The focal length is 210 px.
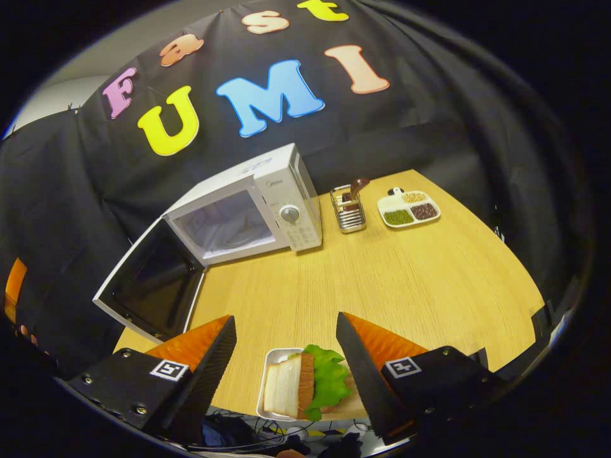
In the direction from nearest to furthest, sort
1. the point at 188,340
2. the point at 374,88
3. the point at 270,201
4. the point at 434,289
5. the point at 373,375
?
the point at 373,375
the point at 188,340
the point at 434,289
the point at 270,201
the point at 374,88

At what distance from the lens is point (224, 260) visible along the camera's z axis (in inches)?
21.71

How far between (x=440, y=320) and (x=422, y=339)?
0.148 ft

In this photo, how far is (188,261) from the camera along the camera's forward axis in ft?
1.623

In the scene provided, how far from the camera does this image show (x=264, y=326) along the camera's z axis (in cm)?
34.6

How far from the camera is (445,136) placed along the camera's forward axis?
61.1cm

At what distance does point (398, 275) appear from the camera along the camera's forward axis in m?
0.360

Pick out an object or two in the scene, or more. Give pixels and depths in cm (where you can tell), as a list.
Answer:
- door (151, 289): 32.7 cm
- round knob (290, 214): 44.5 cm
- food (303, 385)
- white rectangular tray (284, 353)

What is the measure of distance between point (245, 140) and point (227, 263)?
513 mm

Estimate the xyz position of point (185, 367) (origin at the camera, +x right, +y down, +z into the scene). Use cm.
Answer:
(-5.1, 7.0, 5.8)

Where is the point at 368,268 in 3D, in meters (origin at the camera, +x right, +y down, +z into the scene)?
(0.133, 0.091, 0.403)

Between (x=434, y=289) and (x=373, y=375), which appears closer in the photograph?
(x=373, y=375)

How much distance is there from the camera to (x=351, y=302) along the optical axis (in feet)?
1.130

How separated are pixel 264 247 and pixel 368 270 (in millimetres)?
278

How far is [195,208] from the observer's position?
44.8 cm

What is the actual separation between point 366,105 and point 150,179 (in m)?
0.989

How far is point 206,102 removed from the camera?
0.579m

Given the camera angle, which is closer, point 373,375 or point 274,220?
point 373,375
